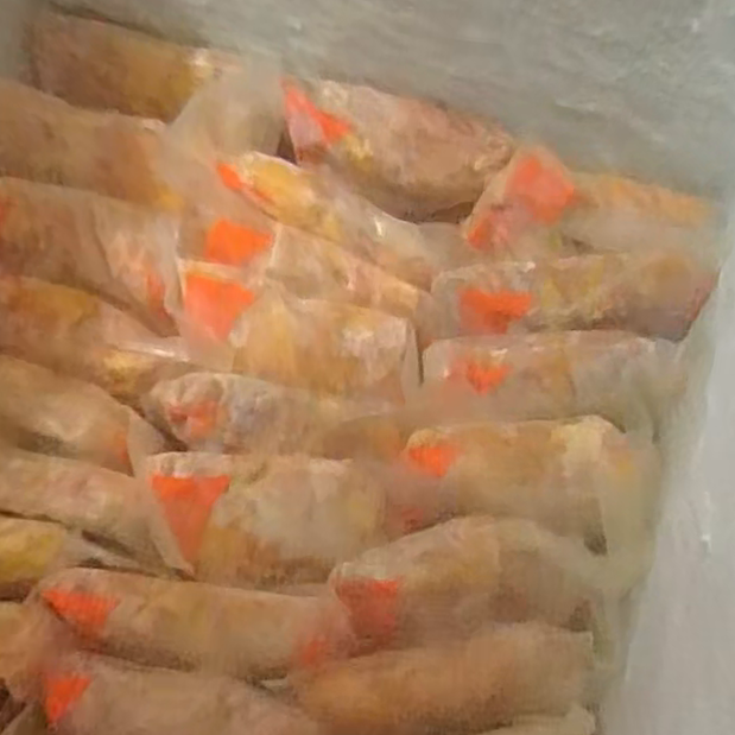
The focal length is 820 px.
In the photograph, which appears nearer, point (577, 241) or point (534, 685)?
point (534, 685)

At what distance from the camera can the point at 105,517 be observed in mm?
536

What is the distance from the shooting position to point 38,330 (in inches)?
23.22

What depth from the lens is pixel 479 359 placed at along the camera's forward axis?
1.777 feet

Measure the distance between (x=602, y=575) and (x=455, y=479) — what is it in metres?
0.112

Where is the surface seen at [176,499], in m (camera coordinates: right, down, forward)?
(-0.122, 0.086, 0.532)

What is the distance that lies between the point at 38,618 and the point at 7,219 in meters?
0.281

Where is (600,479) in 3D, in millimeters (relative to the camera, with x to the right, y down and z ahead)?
(150, 72, 512)

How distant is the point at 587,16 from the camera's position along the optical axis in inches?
18.78

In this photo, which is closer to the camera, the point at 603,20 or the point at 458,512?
the point at 603,20

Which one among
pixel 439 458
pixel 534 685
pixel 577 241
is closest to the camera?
pixel 534 685

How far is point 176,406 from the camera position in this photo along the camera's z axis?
1.893 ft

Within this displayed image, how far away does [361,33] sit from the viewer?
1.851ft

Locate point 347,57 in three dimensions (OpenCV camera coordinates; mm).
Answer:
(-12, -212, 592)

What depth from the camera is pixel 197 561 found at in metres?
0.543

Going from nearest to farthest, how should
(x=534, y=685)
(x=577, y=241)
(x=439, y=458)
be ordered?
(x=534, y=685) → (x=439, y=458) → (x=577, y=241)

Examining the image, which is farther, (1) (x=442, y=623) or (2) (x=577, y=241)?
(2) (x=577, y=241)

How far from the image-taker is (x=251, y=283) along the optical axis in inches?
23.26

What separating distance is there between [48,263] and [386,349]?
0.252 m

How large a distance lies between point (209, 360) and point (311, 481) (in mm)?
125

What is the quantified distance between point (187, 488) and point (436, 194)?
281mm

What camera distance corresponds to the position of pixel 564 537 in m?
0.509

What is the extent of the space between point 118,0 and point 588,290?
40.2 cm
